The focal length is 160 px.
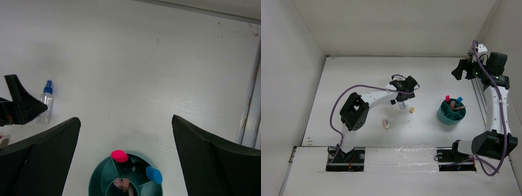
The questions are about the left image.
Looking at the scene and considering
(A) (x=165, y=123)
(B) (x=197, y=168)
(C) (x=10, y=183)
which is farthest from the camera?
(A) (x=165, y=123)

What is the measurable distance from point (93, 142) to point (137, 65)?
244mm

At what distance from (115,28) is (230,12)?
0.336m

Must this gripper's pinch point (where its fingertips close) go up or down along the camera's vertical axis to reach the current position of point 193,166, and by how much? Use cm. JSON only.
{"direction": "down", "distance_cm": 2.2}

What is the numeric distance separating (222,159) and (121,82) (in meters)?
0.404

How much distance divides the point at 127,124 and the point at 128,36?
26.3 centimetres

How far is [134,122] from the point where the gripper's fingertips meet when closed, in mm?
286

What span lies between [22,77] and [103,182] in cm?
40.9

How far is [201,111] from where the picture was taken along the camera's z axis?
0.413 m

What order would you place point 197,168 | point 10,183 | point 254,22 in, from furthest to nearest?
point 254,22 > point 197,168 > point 10,183

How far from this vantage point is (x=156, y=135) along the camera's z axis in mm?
417

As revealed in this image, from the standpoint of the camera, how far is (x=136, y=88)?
0.450 meters

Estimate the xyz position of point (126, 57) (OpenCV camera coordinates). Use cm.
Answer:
(-1.5, -12.1, 47.4)

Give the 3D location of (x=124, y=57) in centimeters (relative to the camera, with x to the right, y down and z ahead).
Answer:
(-1.9, -12.3, 47.4)

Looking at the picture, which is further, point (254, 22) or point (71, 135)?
point (254, 22)

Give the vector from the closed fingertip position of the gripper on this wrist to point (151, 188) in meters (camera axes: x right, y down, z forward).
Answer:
(0.049, 0.169, 0.188)

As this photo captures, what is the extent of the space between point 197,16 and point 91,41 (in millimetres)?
327

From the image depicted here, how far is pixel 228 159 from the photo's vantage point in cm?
6.3

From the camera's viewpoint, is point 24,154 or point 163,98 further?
point 163,98

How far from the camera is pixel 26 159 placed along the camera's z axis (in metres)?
0.074

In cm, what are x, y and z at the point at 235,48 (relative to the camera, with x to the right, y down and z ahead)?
(28.2, -13.8, 43.4)

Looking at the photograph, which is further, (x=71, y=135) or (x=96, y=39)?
(x=96, y=39)

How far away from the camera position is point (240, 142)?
1.280 ft

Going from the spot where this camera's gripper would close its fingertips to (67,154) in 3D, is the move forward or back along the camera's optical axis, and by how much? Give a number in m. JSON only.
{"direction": "back", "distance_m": 0.029}

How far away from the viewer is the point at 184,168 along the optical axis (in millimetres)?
116

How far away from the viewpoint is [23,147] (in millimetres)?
79

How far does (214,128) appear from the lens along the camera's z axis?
400 mm
